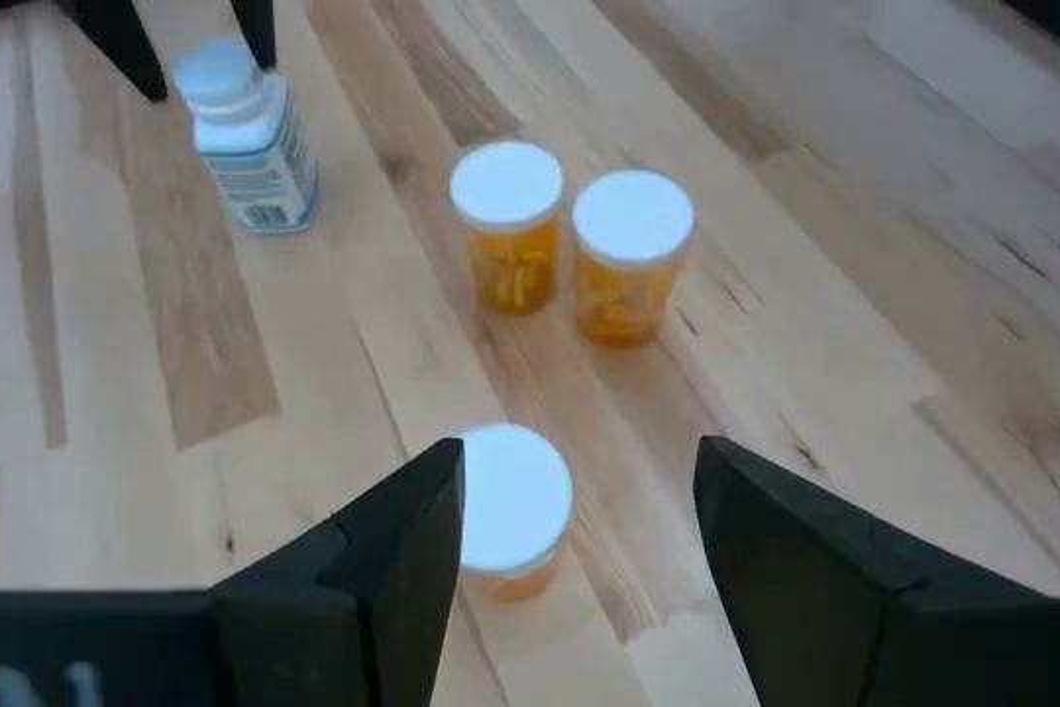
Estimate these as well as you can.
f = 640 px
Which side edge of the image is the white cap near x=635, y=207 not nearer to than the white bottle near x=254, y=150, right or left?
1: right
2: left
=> 2
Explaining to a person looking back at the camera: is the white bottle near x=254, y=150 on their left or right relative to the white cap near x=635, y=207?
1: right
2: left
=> 1
